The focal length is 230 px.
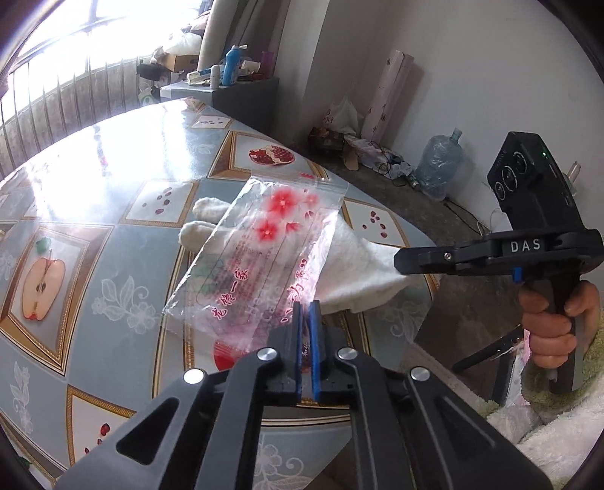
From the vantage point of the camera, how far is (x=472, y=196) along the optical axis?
1.282 meters

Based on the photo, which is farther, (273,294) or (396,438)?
(273,294)

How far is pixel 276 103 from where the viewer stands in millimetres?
1160

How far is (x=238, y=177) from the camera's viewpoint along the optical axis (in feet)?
0.736

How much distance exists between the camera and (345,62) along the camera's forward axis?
1.086m

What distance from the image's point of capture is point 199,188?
203 mm

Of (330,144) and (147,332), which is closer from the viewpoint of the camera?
(147,332)

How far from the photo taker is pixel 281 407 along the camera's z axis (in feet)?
0.348

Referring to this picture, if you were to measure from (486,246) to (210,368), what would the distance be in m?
0.172

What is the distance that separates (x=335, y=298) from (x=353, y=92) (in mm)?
1746

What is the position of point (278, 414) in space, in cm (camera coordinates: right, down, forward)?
(-1.3, 8.6, 10.3)

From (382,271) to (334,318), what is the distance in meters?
0.046

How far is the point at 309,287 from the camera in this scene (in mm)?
130

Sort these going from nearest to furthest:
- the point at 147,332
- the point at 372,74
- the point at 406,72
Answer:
1. the point at 147,332
2. the point at 406,72
3. the point at 372,74

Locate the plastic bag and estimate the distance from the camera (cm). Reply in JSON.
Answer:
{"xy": [264, 245], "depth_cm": 14.2}

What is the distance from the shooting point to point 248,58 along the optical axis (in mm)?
915

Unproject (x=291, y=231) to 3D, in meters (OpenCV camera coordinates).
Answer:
(-0.007, -0.015, 0.149)

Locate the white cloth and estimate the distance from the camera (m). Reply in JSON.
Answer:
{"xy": [359, 264], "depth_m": 0.151}

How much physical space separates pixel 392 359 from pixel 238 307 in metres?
0.105

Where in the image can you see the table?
(94, 189)
